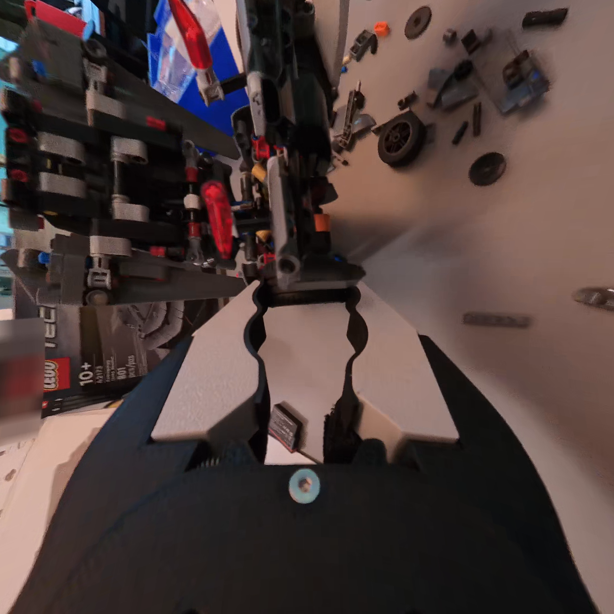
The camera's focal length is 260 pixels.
### hey which is further back, the spare wheel at pixel (402, 141) or the spot at pixel (260, 267)
Answer in a sentence.
For the spare wheel at pixel (402, 141) versus the spot at pixel (260, 267), the deeper object is the spare wheel at pixel (402, 141).

### hey which is further back, the spot at pixel (572, 342) or the grey fender at pixel (282, 232)
Answer in a sentence.
For the spot at pixel (572, 342) versus the grey fender at pixel (282, 232), the deeper object is the spot at pixel (572, 342).

### hey which is further back, the black disc at pixel (486, 169) or the spot at pixel (305, 308)
Answer in a sentence.
For the black disc at pixel (486, 169) versus the spot at pixel (305, 308), the deeper object is the spot at pixel (305, 308).

### hey which is further back, the spot at pixel (477, 320) or the spot at pixel (274, 310)
Answer in a sentence.
For the spot at pixel (477, 320) versus the spot at pixel (274, 310), the deeper object is the spot at pixel (274, 310).

### hey which is further back, the spot at pixel (489, 393) or the spot at pixel (50, 274)
Answer in a sentence.
For the spot at pixel (489, 393) versus the spot at pixel (50, 274), the deeper object is the spot at pixel (489, 393).

### Give the 3D distance separating the spot at pixel (50, 274) and the black disc at pixel (486, 169). Answer in a sentence.
The actual distance between the spot at pixel (50, 274) and the black disc at pixel (486, 169) is close to 299 millimetres.

